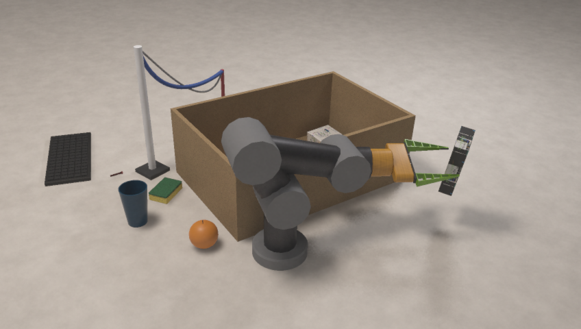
Q1. From the camera, how far is pixel [469, 212]? (in m) Digits only.
A1. 1.56

Q2. The box seen at [457, 159] vs the sponge seen at [165, 190], which is nearer the lens?
A2. box

Q3. Out of the cup seen at [134, 202] and the keyboard seen at [68, 159], which is closer in?
A3. cup

Q4. Is it pixel [207, 226] or pixel [270, 133] that's closer to the camera?
A4. pixel [207, 226]

Q5. i need the depth for pixel [449, 185]
(in m) Digits only.
A5. 1.42

Q6. What is the direct line distance between the sponge seen at [165, 190] and pixel [449, 185]? (in m) Digits only.
A6. 0.79

